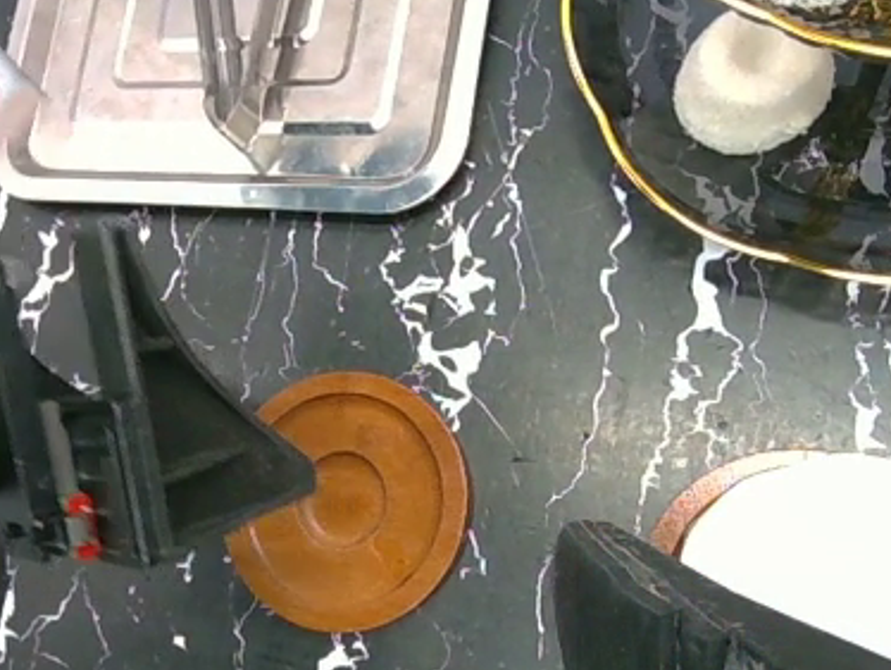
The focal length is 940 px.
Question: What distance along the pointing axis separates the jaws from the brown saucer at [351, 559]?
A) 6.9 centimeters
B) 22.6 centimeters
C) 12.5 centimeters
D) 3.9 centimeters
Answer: C

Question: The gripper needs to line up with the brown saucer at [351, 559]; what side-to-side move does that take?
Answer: Right 2.0 centimeters.

